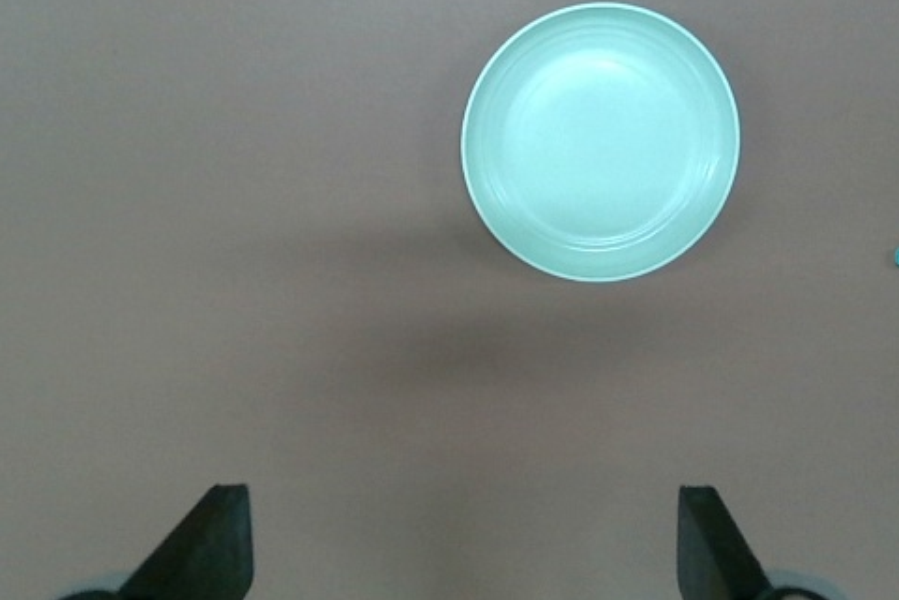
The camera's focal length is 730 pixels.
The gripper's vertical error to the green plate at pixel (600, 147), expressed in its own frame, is 9 centimetres up.
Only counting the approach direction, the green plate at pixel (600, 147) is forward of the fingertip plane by 38 centimetres.
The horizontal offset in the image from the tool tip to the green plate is 8 centimetres right.
